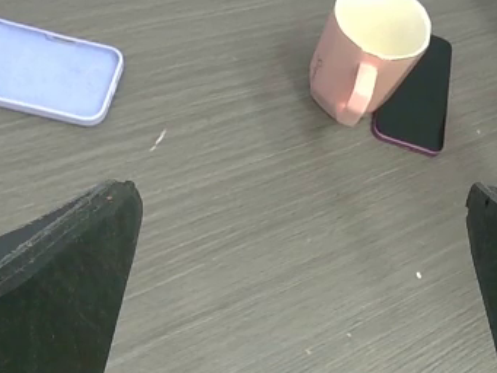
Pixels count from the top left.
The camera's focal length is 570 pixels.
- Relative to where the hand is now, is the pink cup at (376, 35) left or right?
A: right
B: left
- A: right
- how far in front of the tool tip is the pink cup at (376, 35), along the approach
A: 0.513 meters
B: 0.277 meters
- B: 0.277 meters
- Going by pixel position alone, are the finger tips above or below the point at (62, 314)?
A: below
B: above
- B: above
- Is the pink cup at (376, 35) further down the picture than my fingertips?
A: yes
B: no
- B: no
